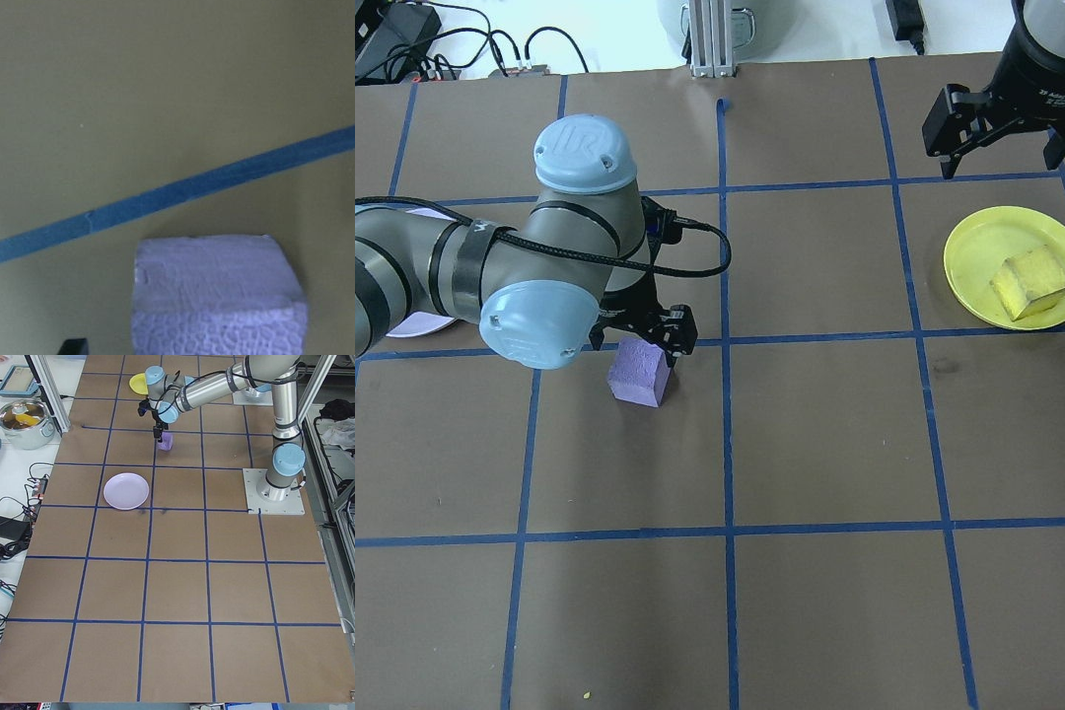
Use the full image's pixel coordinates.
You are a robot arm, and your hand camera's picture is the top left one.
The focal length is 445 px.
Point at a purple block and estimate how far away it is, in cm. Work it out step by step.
Position in the image: (217, 335)
Opposite edges: (131, 325), (307, 325)
Size in the image = 307 - 131 = 176 px
True size ≈ 5.4 cm
Distance = focal length × true size / size in the image = 445 × 5.4 / 176 = 13.7 cm
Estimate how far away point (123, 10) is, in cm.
17.6
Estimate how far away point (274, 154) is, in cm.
19.0
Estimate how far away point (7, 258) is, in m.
0.200
